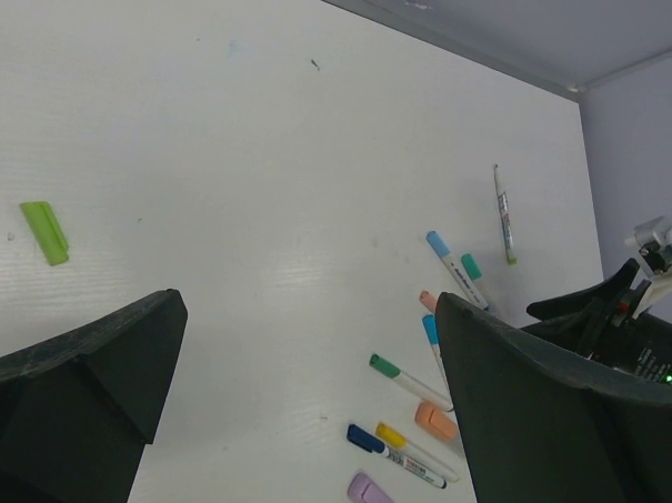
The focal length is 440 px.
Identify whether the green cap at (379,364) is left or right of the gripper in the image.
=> Right, I think.
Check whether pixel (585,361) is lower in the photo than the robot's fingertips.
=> Yes.
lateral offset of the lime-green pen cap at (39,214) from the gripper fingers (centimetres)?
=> Looks like 16.8 centimetres to the left.
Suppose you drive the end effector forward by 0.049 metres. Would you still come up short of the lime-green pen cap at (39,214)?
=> Yes
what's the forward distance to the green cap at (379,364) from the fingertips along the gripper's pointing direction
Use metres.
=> The green cap at (379,364): 0.093 metres.
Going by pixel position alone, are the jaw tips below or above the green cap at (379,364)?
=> In the picture, the jaw tips are above the green cap at (379,364).
